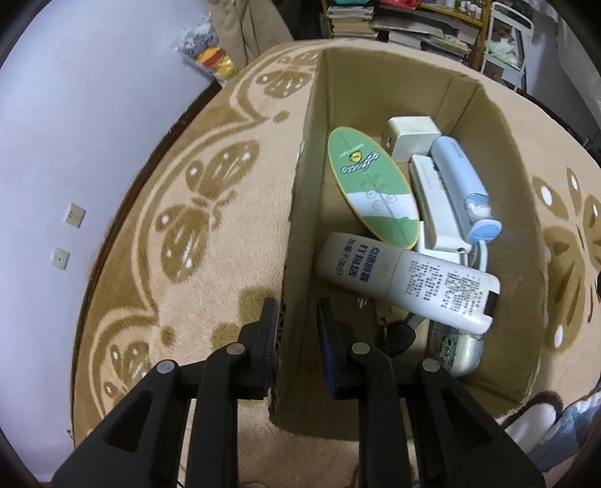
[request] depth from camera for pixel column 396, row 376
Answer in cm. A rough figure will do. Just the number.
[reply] 7
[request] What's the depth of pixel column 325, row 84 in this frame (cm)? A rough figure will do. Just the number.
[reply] 15
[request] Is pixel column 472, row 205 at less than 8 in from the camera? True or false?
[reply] true
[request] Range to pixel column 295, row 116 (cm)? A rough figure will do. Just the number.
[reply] 27
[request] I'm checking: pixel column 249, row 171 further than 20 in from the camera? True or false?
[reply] false
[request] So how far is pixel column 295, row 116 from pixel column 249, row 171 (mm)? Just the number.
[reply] 98
